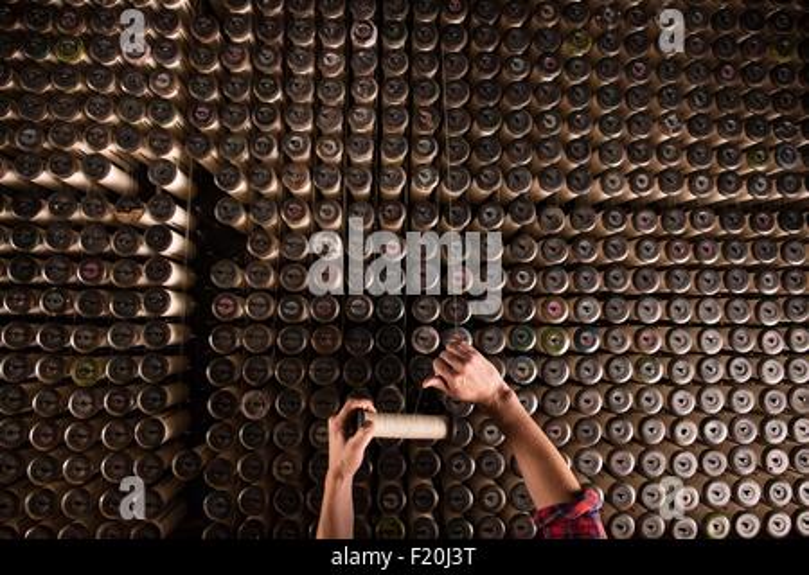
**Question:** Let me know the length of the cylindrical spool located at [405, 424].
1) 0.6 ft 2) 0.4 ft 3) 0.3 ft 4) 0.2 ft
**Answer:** 1

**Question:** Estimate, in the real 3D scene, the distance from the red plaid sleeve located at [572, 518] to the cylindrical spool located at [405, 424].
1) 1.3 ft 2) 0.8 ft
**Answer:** 1

